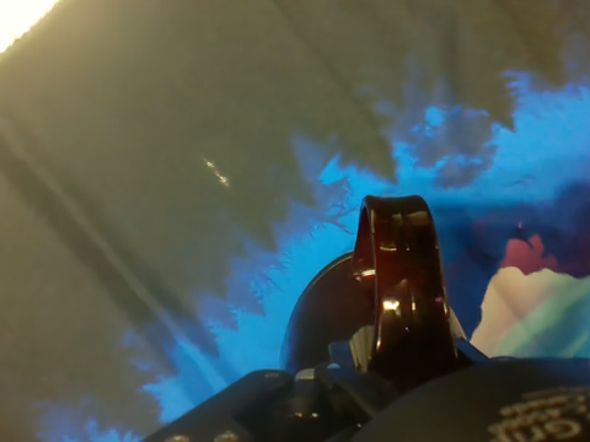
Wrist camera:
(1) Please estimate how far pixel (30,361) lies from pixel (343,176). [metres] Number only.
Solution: 0.282
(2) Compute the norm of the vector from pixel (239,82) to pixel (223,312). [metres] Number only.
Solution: 0.177
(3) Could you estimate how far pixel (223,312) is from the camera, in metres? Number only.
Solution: 0.433
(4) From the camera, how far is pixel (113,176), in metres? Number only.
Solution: 0.426
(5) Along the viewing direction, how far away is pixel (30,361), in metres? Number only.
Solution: 0.436
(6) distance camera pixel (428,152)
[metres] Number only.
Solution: 0.423
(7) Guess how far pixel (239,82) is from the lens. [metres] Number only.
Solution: 0.421
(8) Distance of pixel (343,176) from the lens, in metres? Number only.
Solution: 0.425
